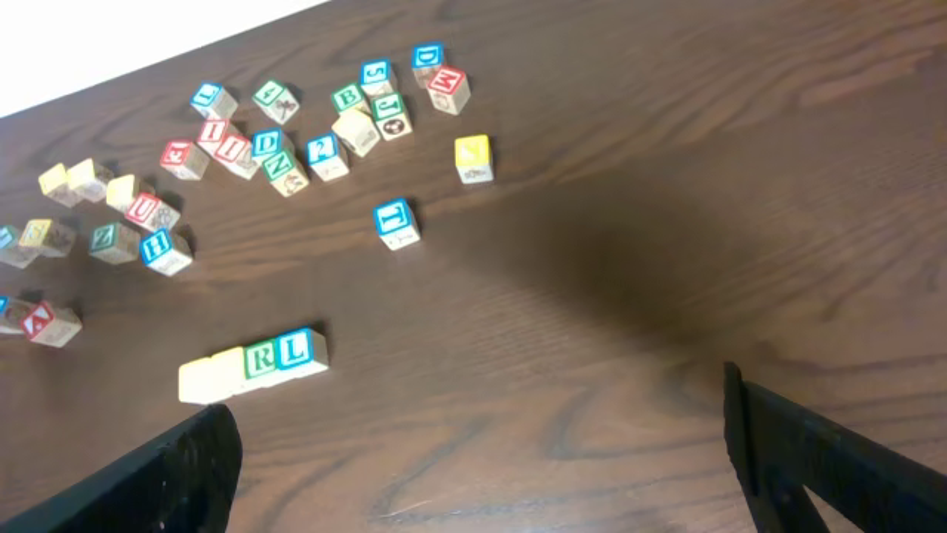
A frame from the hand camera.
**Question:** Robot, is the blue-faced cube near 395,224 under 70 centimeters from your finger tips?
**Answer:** Yep.

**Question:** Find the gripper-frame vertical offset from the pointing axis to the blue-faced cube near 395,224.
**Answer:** Down 7.0 centimeters.

